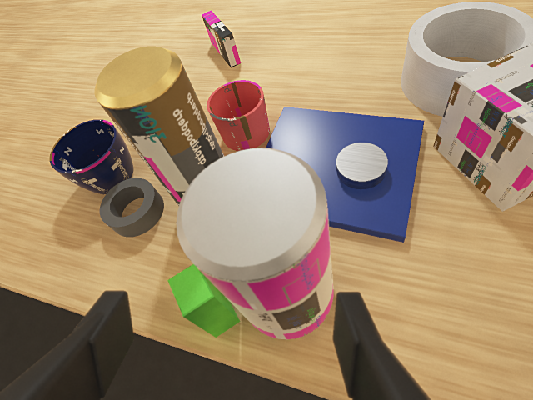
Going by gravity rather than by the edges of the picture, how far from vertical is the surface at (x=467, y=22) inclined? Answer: 0°
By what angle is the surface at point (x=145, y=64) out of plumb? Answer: 90°
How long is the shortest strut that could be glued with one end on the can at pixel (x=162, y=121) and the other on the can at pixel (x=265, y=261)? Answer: 52 mm
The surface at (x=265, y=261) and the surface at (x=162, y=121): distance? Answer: 112 mm
